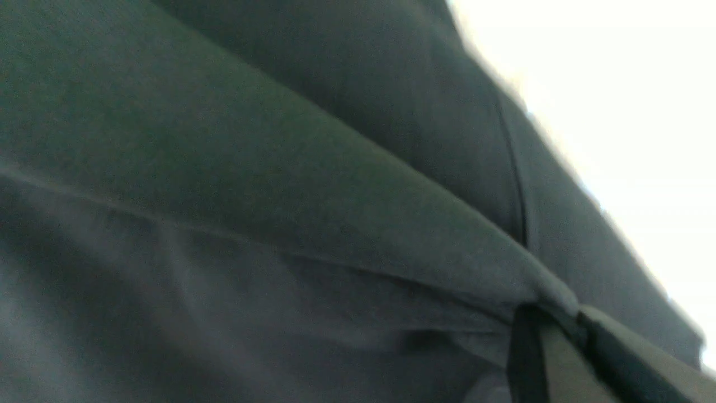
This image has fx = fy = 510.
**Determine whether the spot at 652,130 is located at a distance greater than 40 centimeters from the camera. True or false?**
false

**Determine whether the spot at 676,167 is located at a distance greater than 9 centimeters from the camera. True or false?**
true

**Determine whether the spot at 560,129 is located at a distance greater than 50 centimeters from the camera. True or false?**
false

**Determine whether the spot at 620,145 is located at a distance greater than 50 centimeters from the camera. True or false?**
false

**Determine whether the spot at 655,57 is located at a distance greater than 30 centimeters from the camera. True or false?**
false

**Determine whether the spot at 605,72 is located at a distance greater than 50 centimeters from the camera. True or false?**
false

